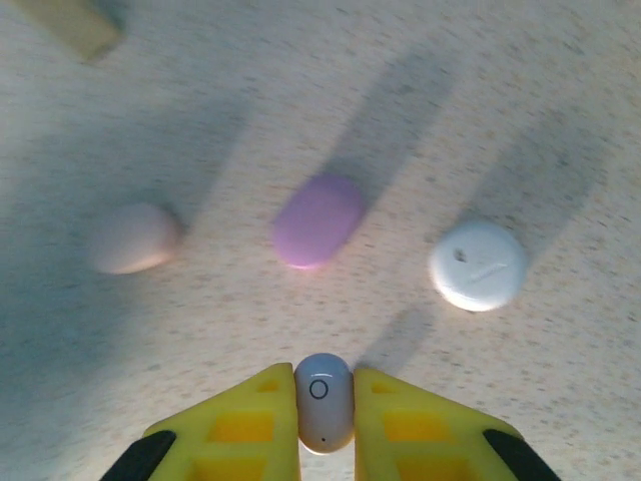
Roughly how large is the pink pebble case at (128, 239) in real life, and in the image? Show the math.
Real size: about 6.2 cm
Opposite edges: (87, 252), (182, 224)
Size in pixels = sqrt((182 - 87)^2 + (252 - 224)^2) = 99 px
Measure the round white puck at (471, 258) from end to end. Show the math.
Real size: about 4.8 cm
Opposite edges: (448, 230), (507, 301)
Size in pixels = sqrt((507 - 448)^2 + (301 - 230)^2) = 92 px
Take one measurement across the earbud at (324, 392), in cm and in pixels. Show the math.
Real size: about 2.2 cm
Opposite edges: (322, 352), (329, 452)
Size in pixels = sqrt((329 - 322)^2 + (452 - 352)^2) = 100 px
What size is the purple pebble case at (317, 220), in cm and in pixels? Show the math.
Real size: about 5.9 cm
Opposite edges: (285, 260), (351, 180)
Size in pixels = sqrt((351 - 285)^2 + (260 - 180)^2) = 104 px
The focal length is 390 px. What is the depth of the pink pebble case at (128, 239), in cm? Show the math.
Depth = focal length * real size / size in pixels = 390 * 6.2 / 99 = 24.4 cm
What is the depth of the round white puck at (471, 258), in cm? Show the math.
Depth = focal length * real size / size in pixels = 390 * 4.8 / 92 = 20.3 cm
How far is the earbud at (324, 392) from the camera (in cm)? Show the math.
Depth = focal length * real size / size in pixels = 390 * 2.2 / 100 = 8.6 cm
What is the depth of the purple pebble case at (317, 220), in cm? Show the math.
Depth = focal length * real size / size in pixels = 390 * 5.9 / 104 = 22.1 cm
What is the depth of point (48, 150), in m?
0.30
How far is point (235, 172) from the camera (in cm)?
26.7
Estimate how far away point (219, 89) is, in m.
0.28
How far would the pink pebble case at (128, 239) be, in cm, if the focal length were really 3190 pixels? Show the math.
Depth = focal length * real size / size in pixels = 3190 * 6.2 / 99 = 199.8 cm
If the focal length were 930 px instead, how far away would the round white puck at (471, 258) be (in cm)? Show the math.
Depth = focal length * real size / size in pixels = 930 * 4.8 / 92 = 48.5 cm
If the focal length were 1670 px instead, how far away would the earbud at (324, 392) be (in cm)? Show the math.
Depth = focal length * real size / size in pixels = 1670 * 2.2 / 100 = 36.7 cm
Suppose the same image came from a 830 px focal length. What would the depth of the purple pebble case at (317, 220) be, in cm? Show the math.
Depth = focal length * real size / size in pixels = 830 * 5.9 / 104 = 47.1 cm
